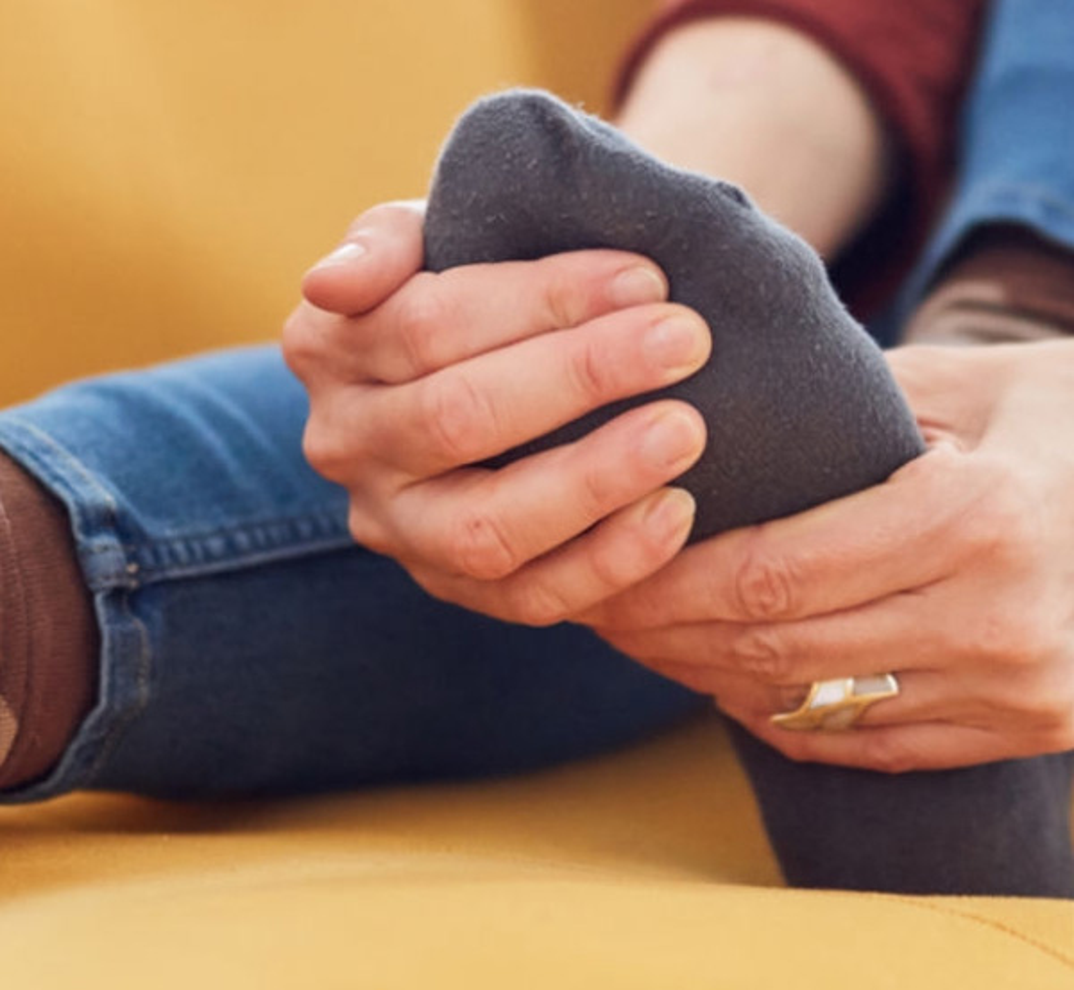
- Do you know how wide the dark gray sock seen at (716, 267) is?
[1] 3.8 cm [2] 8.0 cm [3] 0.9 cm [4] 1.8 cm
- [2] 8.0 cm
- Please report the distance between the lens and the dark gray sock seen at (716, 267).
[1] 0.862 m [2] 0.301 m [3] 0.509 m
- [3] 0.509 m
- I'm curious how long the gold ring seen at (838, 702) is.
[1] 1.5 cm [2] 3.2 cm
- [2] 3.2 cm
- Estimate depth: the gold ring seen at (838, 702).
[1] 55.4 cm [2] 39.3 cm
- [1] 55.4 cm
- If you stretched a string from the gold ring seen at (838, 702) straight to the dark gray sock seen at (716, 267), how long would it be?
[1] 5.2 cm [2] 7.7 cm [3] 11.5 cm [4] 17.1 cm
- [3] 11.5 cm
